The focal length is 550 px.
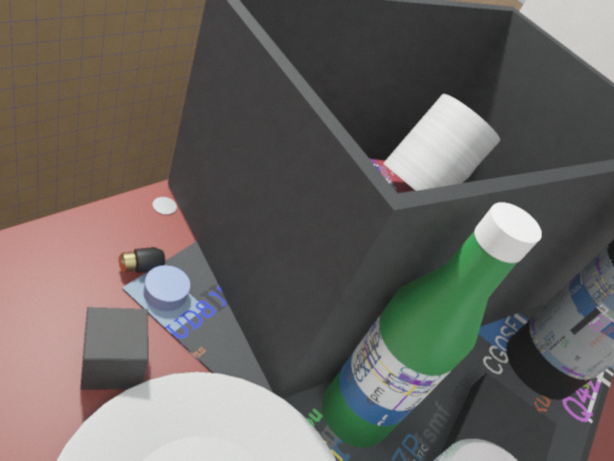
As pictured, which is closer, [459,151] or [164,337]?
[164,337]

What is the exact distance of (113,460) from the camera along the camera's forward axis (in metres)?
0.364

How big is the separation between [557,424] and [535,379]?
1.70 inches

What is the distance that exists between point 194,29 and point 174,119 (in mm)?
175

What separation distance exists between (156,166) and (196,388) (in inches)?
27.58

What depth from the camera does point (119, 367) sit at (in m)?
0.387

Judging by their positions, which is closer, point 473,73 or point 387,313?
point 387,313

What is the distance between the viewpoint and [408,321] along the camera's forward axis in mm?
354

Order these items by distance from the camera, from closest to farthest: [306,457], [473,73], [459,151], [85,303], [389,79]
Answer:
[306,457] < [85,303] < [459,151] < [389,79] < [473,73]

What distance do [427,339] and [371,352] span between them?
0.052 m

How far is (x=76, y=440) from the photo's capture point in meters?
0.357

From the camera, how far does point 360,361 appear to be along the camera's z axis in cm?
40.1

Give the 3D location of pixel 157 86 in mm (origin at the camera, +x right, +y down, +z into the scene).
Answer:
(-247, -237, 900)

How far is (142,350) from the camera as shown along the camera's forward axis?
15.38 inches

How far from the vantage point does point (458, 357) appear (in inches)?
14.01

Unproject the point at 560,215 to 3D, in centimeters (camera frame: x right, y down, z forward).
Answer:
(19.8, -1.2, 44.2)

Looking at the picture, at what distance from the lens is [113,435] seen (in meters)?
0.372
